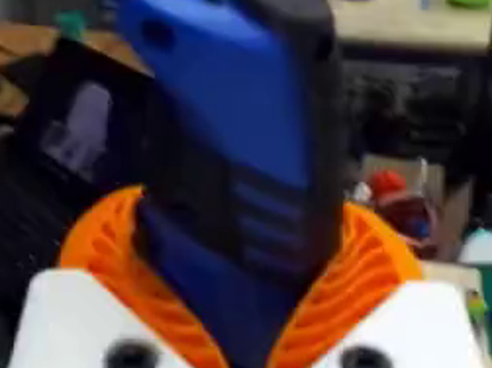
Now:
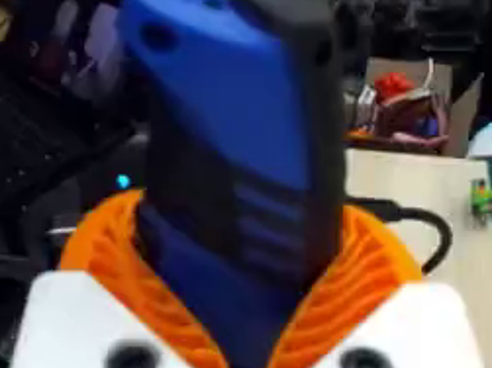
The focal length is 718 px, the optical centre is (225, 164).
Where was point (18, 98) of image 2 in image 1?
[29, 182]
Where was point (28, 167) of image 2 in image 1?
[38, 253]
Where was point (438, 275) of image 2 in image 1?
out of view
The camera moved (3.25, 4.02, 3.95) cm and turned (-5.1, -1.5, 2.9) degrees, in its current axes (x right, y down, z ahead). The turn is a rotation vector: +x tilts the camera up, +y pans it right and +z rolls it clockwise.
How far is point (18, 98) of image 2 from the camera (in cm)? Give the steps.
In image 1: (29, 182)
Lens distortion: small
Corrected for the turn = (29, 182) rotated by (5.1, 1.5, -2.9) degrees = (48, 128)
Shift in x = 48 - 18 = 30 px
Pixels from centre = 48 - 225 = -177 px
Depth = (focal length × move right - pixels from centre × move ahead) / shift = (718 × 3.25 - (-177) × 3.95) / 30 = (2333.5 - (-699.15)) / 30 = 3032.65 / 30 = 101.1 cm
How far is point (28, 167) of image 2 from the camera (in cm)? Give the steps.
In image 1: (38, 253)
Lens distortion: small
Corrected for the turn = (38, 253) rotated by (5.1, 1.5, -2.9) degrees = (62, 197)
Shift in x = 62 - 28 = 34 px
Pixels from centre = 62 - 225 = -163 px
Depth = (focal length × move right - pixels from centre × move ahead) / shift = (718 × 3.25 - (-163) × 3.95) / 34 = (2333.5 - (-643.85)) / 34 = 2977.35 / 34 = 87.6 cm
